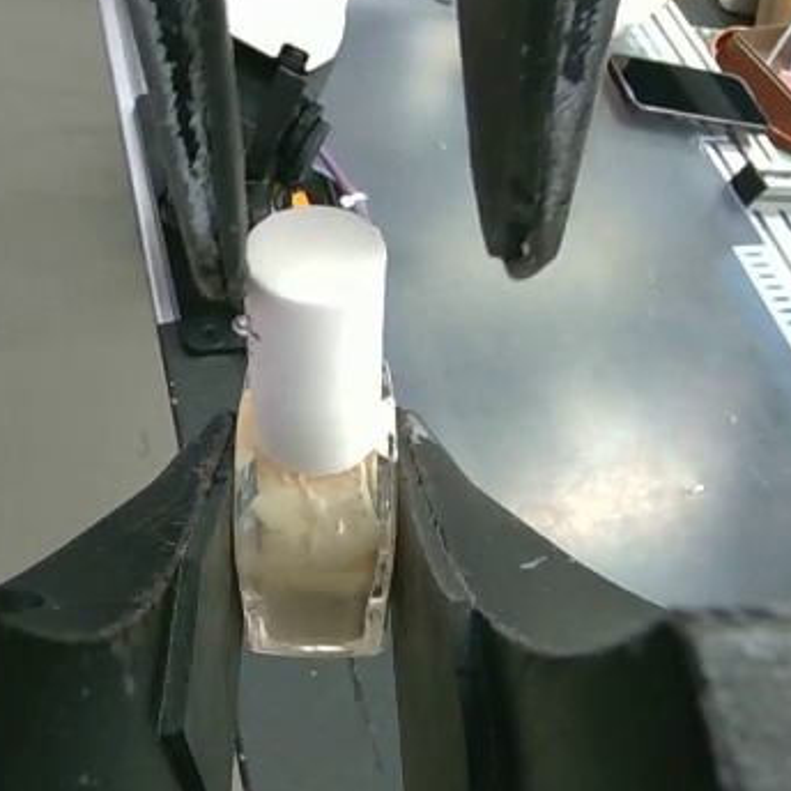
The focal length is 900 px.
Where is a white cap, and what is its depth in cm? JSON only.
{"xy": [316, 258], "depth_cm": 9.3}
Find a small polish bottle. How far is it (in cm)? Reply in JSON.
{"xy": [316, 412], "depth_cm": 10.2}
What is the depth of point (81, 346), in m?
0.482
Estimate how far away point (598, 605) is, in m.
0.075
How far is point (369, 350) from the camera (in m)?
0.099
